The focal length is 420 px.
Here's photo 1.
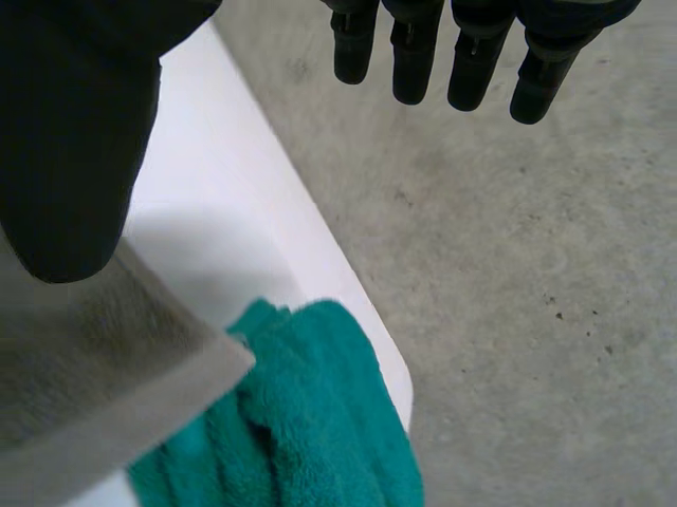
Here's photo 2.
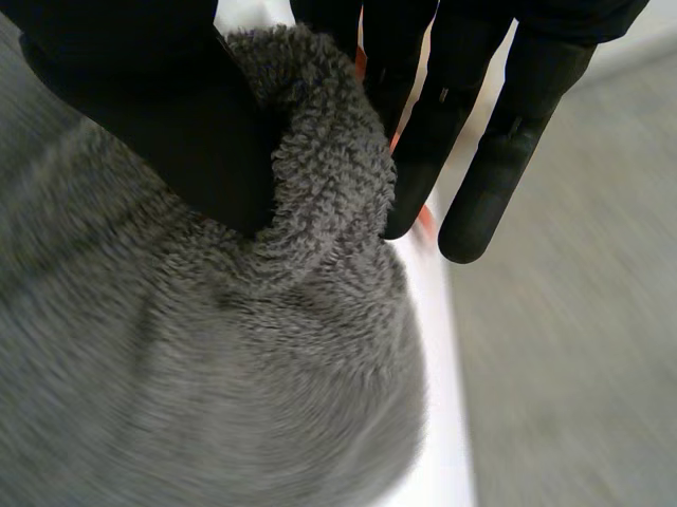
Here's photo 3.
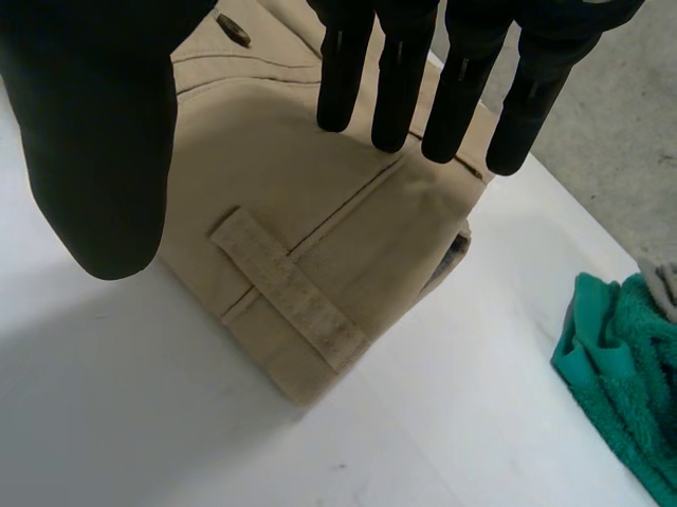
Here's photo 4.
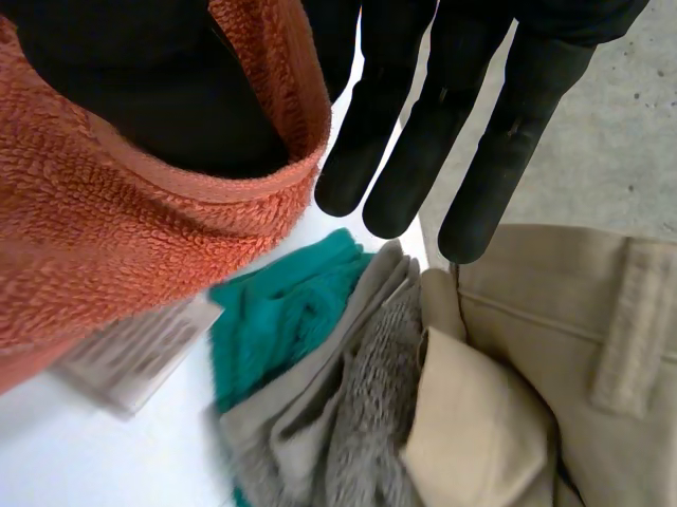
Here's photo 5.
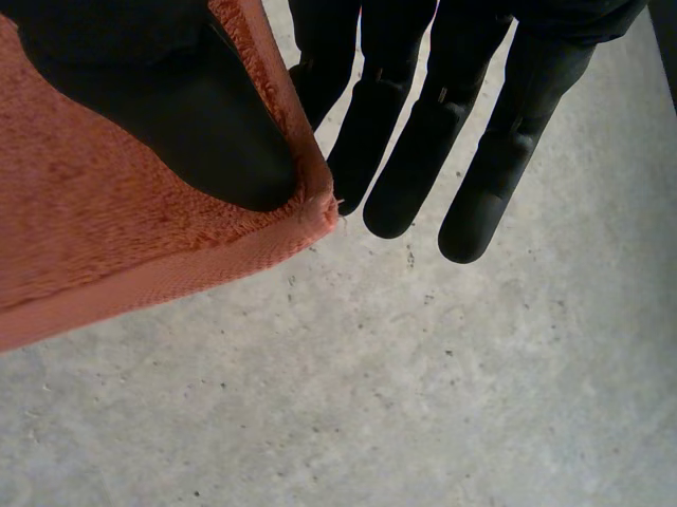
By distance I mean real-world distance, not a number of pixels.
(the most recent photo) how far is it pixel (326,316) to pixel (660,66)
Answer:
around 1137 millimetres
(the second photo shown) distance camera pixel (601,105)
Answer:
around 739 millimetres
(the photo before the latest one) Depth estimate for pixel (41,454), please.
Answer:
around 137 millimetres
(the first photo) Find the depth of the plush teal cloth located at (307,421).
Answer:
around 181 millimetres
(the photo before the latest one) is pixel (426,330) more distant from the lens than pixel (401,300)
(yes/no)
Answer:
no
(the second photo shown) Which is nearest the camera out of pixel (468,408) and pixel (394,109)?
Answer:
pixel (394,109)
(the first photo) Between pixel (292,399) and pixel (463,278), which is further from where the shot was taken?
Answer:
pixel (463,278)
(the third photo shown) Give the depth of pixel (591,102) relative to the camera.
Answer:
around 542 millimetres
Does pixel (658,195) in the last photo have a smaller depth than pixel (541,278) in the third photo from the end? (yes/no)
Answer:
no
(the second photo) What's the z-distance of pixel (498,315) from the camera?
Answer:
around 659 millimetres
